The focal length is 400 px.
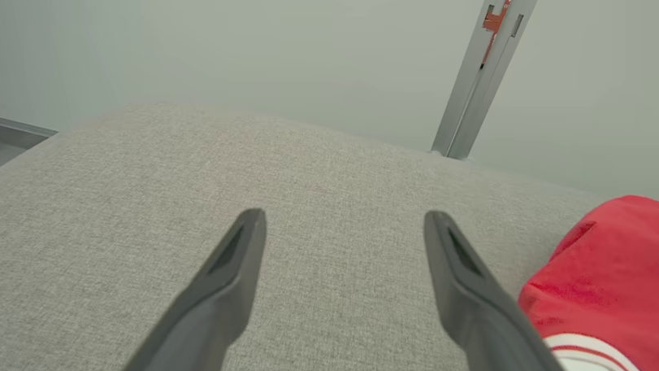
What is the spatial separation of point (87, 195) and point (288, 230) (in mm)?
146

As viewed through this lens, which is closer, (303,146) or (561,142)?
(303,146)

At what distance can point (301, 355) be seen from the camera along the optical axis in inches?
7.84

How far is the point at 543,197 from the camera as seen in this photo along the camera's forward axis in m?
0.40

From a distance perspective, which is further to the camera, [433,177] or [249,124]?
[249,124]

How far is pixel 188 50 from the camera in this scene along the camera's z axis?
0.74 metres

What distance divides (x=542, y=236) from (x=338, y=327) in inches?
8.09

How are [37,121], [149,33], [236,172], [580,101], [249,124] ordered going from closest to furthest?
[236,172] < [249,124] < [580,101] < [149,33] < [37,121]

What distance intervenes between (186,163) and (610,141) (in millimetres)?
723

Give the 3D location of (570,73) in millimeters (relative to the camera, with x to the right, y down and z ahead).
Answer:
(398, -185, 655)

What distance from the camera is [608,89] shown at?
65.7 cm

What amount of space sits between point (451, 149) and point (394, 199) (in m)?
0.47

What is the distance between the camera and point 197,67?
751 millimetres

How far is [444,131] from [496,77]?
125 mm

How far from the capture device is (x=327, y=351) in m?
0.20

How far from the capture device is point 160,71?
76.5 cm

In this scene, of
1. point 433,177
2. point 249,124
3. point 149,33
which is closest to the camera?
point 433,177

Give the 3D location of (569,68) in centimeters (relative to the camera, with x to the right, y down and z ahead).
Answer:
(39.4, -19.2, 65.1)

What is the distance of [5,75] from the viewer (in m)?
0.82

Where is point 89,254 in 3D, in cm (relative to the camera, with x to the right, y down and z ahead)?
(-14.2, 4.1, 23.2)

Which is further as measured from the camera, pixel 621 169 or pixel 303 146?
pixel 621 169

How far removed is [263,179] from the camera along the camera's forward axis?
0.32 m

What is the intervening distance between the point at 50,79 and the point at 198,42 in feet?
1.13
